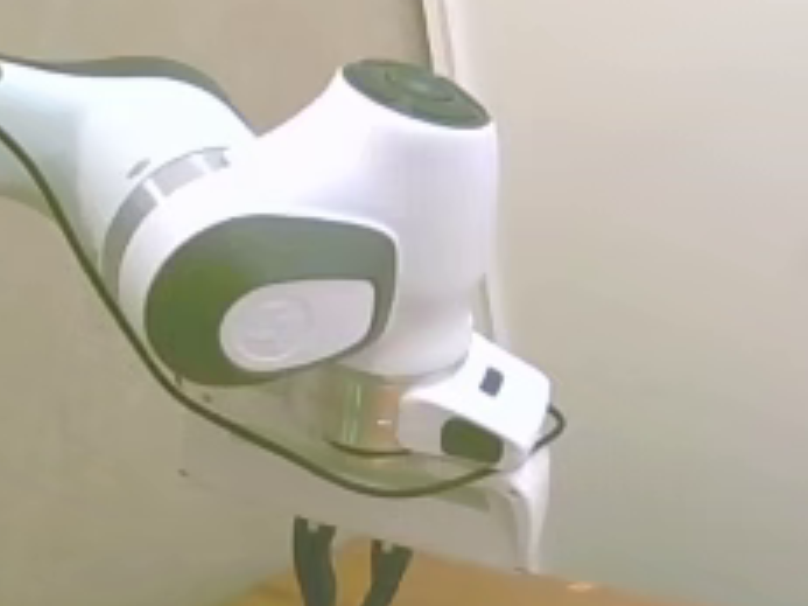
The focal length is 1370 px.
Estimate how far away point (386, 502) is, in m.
0.721
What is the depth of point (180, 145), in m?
0.588
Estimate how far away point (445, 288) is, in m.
0.630
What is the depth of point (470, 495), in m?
0.711
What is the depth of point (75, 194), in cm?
60.8
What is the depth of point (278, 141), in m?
0.581
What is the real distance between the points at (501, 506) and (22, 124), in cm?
29.1
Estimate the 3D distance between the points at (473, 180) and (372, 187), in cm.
4.9
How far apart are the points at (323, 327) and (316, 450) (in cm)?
14.5
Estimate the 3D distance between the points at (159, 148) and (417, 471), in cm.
21.3
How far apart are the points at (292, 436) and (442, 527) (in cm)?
9.2
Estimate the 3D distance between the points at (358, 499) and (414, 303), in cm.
14.3
